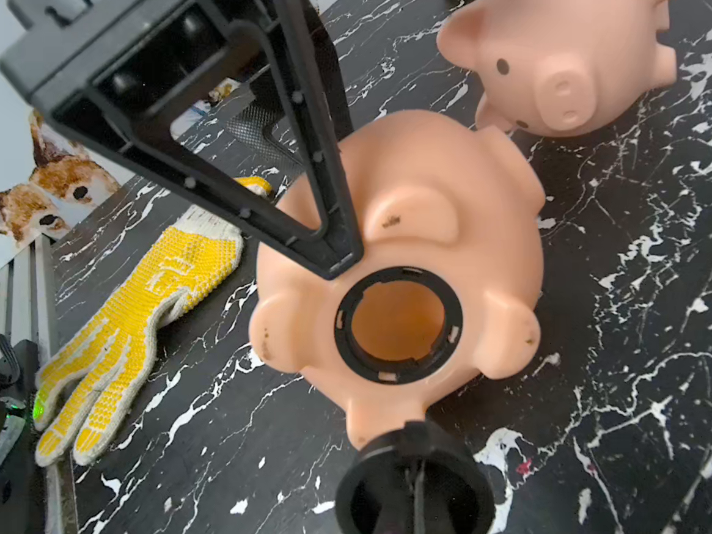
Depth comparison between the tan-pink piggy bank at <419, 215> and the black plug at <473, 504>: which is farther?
the tan-pink piggy bank

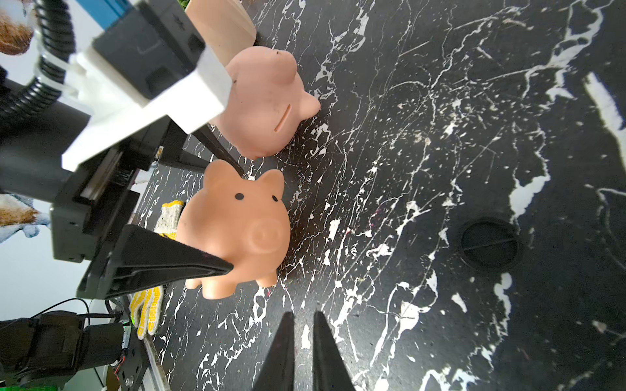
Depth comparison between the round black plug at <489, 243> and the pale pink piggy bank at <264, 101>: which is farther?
the pale pink piggy bank

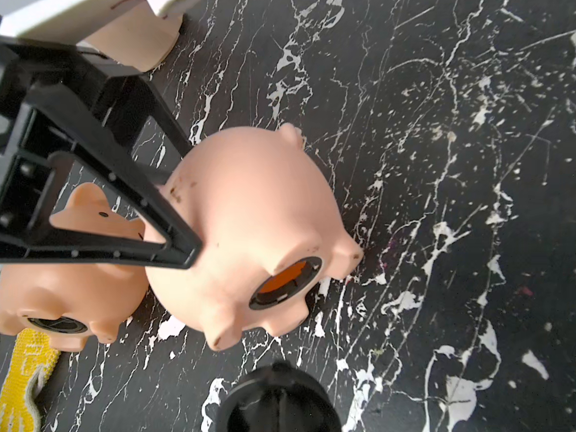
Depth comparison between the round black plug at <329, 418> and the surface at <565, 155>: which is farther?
the surface at <565, 155>

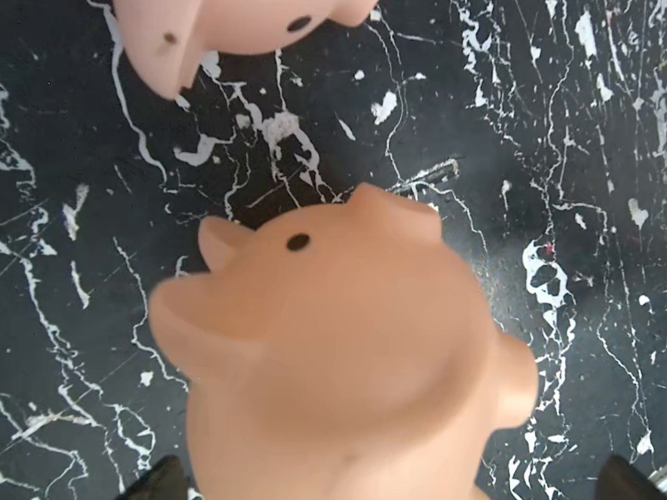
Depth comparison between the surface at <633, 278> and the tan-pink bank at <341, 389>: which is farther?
the surface at <633, 278>

